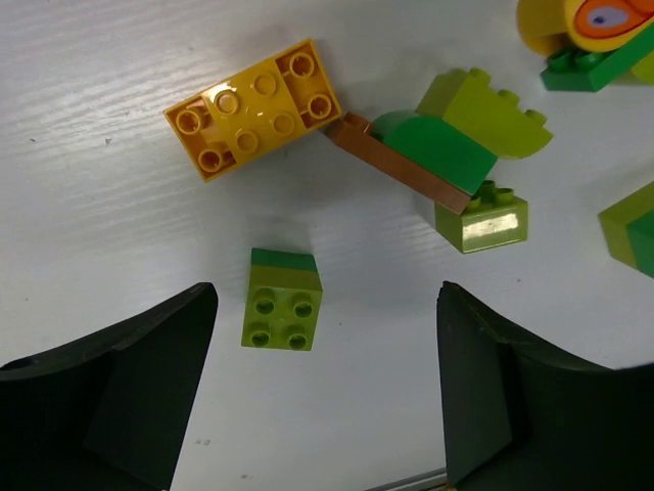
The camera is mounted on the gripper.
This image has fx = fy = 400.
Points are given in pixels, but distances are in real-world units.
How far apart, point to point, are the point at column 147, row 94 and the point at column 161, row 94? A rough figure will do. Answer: 6 mm
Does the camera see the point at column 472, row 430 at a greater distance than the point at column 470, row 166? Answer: Nope
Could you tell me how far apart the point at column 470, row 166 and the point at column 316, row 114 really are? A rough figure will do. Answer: 67 mm
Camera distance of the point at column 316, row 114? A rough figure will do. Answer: 160 mm
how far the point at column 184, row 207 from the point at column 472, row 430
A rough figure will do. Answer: 150 mm
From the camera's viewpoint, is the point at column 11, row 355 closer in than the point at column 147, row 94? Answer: Nope
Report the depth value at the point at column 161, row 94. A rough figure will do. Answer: 167 mm
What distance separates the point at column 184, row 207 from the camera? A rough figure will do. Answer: 187 mm
